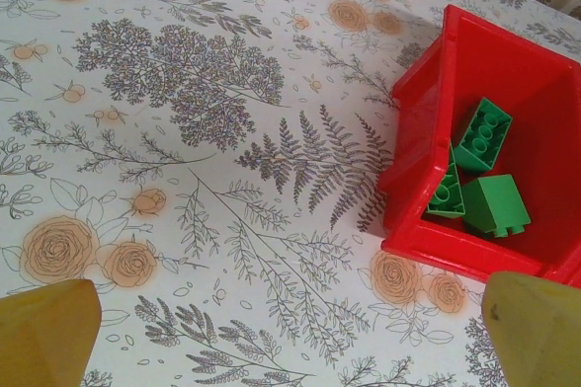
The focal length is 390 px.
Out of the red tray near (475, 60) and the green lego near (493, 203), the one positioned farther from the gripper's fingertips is the red tray.
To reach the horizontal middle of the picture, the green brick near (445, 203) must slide left.
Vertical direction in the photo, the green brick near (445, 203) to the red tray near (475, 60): up.
